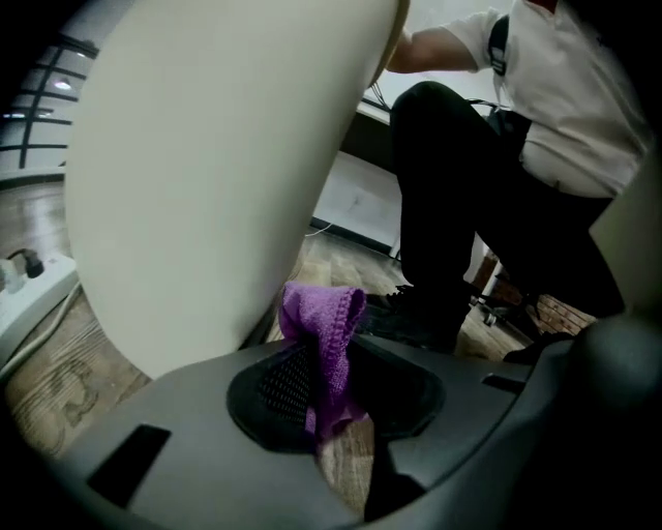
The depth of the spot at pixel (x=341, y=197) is 1375 mm.
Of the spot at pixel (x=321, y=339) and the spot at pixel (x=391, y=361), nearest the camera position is the spot at pixel (x=391, y=361).
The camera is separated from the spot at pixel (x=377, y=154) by 1060 mm.
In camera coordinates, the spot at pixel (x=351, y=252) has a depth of 966 mm.
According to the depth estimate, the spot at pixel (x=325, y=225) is 1436 mm from the camera.
